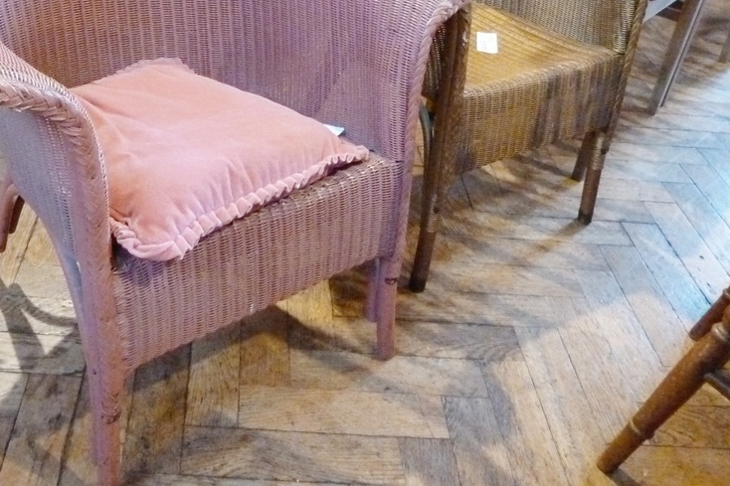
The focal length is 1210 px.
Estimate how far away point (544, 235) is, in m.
2.128
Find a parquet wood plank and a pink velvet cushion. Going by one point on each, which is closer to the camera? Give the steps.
Parquet wood plank: pixel (342, 412), depth: about 177.0 cm
Pink velvet cushion: pixel (197, 154), depth: about 155.8 cm
Compare the depths: 155.8 < 177.0
Closer to the camera: pink velvet cushion
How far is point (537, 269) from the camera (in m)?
2.046
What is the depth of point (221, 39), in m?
1.835
